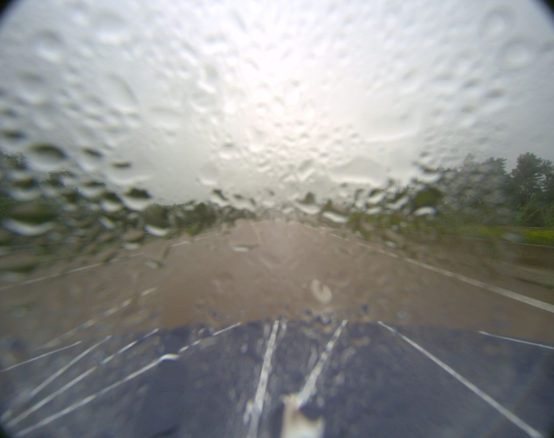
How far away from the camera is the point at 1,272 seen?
7022 mm

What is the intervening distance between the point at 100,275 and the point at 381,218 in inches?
541

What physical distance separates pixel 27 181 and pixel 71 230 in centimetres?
4239

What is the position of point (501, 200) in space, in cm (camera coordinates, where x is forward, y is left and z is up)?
(4753, -5325, 423)

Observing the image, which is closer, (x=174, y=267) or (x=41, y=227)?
(x=174, y=267)

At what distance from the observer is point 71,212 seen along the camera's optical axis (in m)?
40.6

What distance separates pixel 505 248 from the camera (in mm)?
4930

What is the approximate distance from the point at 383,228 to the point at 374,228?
0.80 meters

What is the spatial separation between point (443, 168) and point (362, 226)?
3144 inches

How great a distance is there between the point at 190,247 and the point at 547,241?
13.7 m

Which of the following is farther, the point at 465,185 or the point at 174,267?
the point at 465,185

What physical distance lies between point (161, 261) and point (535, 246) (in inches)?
453

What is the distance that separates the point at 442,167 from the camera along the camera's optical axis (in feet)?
233

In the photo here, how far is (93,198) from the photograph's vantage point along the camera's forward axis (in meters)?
53.2

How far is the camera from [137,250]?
11.9 metres

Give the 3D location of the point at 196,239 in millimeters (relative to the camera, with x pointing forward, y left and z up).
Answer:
(17132, 6847, -1766)

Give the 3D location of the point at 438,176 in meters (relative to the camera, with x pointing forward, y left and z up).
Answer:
(71.78, -57.51, 15.29)

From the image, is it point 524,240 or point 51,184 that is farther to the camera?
point 51,184

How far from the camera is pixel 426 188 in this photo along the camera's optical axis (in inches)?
2858

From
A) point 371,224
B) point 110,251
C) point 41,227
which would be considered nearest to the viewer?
point 110,251

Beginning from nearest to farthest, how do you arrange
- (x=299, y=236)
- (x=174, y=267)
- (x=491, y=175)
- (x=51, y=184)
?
(x=174, y=267), (x=299, y=236), (x=491, y=175), (x=51, y=184)

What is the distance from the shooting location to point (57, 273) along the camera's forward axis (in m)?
6.95

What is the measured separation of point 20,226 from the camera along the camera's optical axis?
29962mm
